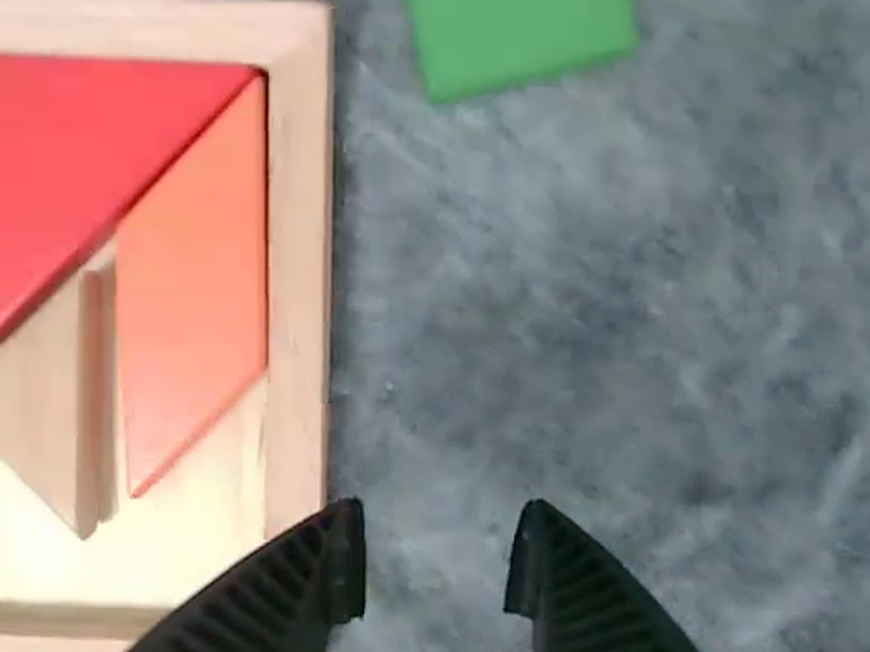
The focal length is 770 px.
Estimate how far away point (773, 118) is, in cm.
13.9
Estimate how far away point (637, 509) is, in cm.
15.0
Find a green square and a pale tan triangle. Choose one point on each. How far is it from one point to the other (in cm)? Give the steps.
Green square: pixel (479, 41), depth ≈ 12.8 cm
Pale tan triangle: pixel (33, 395), depth ≈ 13.9 cm
Gap across the image ≈ 9.9 cm
Depth gap = 13.9 - 12.8 = 1.1 cm
Straight-line distance = √(gap across the image² + depth gap²) = √(9.9² + 1.1²) = 10.0 cm
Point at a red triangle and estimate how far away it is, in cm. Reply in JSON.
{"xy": [5, 164], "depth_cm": 13.1}
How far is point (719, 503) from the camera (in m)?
0.150
